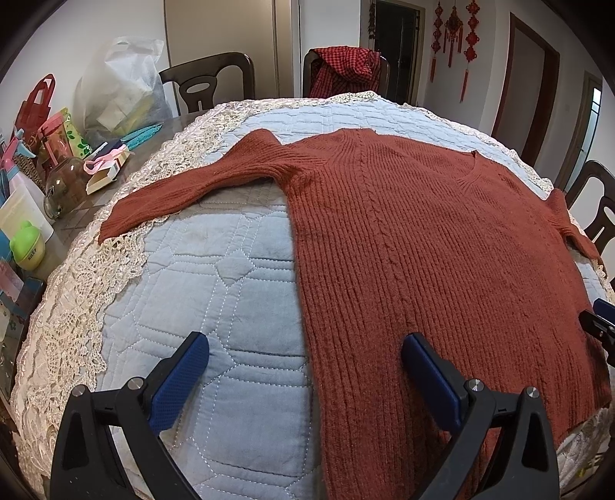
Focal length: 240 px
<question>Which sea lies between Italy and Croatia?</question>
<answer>The Adriatic Sea lies between Italy and Croatia.</answer>
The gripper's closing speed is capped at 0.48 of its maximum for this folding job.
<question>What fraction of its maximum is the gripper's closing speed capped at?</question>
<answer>It is capped at 0.48 of its maximum.</answer>
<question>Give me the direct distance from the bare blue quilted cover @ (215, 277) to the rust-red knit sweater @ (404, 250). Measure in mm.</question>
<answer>125mm</answer>
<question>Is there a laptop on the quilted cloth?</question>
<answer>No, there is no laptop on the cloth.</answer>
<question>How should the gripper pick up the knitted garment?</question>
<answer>Pinch it gently and avoid snagging the knit.</answer>
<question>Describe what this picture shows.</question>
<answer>A rust-red knit garment is spread over a pale blue quilted cover with lace edging on a table, with gripper fingers in view, clutter to the left, and chairs and doorways behind.</answer>
